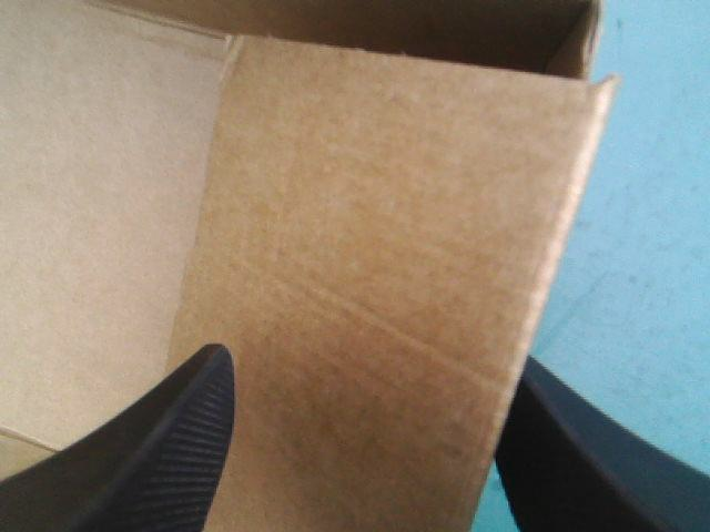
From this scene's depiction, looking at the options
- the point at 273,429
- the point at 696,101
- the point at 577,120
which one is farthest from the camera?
the point at 696,101

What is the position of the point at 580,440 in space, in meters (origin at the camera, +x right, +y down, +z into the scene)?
(0.034, 0.030, 0.082)

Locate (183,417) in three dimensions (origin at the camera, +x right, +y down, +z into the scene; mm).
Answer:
(-28, 29, 91)

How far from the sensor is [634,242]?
0.650 feet

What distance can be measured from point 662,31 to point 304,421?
0.176 m

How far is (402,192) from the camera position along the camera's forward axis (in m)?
0.115

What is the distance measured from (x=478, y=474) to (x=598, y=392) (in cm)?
12.4

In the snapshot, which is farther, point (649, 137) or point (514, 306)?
point (649, 137)

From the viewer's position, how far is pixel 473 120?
104 millimetres

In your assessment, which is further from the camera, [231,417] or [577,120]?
[231,417]

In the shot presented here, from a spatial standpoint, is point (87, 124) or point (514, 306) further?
point (87, 124)

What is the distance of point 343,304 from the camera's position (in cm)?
12.5

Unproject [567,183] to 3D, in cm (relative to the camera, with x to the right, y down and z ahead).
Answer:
(3.5, -0.9, 9.1)

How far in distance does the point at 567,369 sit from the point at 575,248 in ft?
0.148

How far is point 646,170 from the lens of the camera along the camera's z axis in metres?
0.196

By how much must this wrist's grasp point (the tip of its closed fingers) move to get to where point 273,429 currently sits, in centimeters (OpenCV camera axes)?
(-2.2, 1.6, 1.8)

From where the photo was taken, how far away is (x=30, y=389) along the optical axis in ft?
0.756

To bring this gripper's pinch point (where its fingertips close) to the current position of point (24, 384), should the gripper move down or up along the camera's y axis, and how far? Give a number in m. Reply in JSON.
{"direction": "down", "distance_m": 0.028}

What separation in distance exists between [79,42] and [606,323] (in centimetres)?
22.8

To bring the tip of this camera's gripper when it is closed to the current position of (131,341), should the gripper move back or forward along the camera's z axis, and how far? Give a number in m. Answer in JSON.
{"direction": "forward", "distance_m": 0.102}

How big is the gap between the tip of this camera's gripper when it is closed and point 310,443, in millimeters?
22

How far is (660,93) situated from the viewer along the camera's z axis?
7.60 inches

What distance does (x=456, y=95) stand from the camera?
10.6 centimetres

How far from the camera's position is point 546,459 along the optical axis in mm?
91

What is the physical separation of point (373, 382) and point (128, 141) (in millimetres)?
154

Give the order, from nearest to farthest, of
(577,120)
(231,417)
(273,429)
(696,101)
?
(577,120), (231,417), (273,429), (696,101)

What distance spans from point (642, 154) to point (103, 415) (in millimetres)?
231
